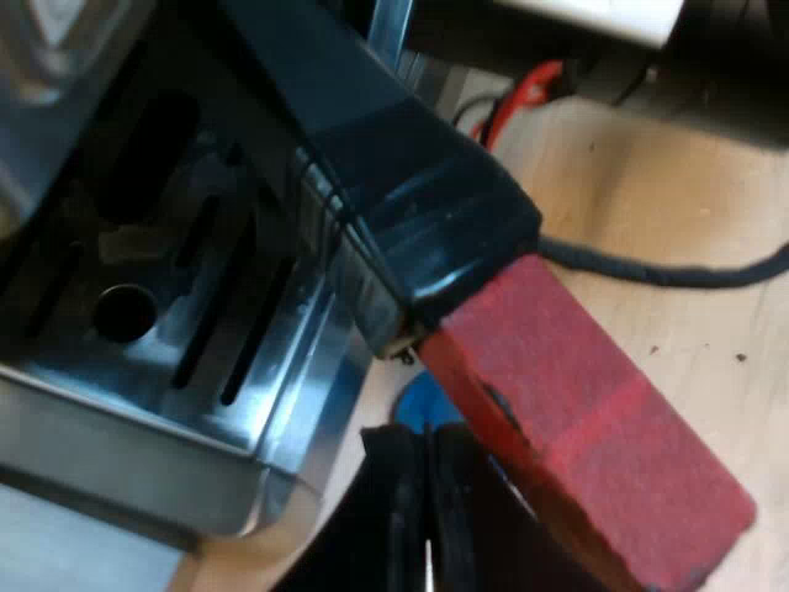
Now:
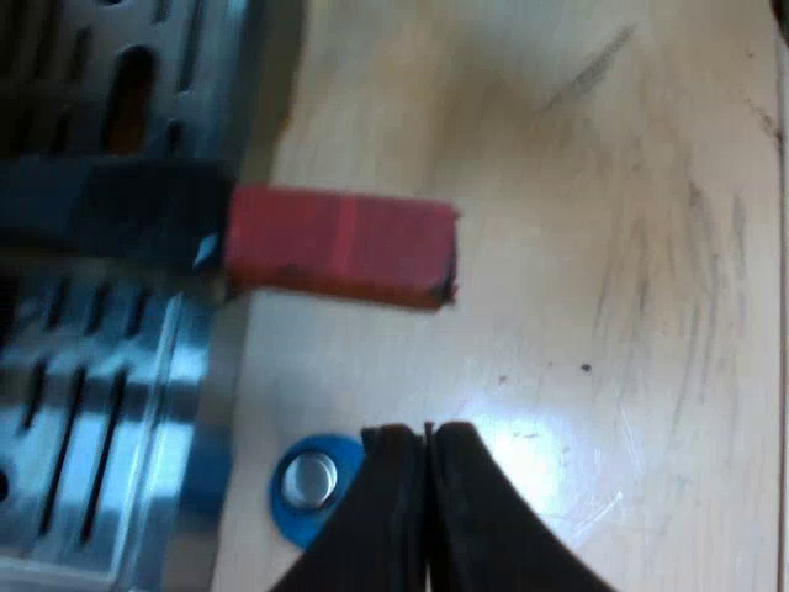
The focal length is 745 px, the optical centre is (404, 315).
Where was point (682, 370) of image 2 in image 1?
out of view
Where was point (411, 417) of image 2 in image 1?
hidden
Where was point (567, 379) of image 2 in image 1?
[721, 364]
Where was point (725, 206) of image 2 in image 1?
out of view
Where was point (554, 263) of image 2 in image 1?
[716, 245]
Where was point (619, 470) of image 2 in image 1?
[767, 468]
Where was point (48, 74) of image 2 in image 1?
out of view
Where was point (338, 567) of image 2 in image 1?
on the gripper
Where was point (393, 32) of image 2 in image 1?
out of view
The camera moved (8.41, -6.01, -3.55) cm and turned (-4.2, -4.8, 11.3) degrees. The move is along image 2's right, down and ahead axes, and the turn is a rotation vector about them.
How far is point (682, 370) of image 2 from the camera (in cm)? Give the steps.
Match in image 1: out of view, so can't triangulate
Estimated depth ≈ 34.1 cm
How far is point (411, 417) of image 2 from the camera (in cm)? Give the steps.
Match in image 1: hidden, so can't triangulate
Estimated depth ≈ 33.5 cm
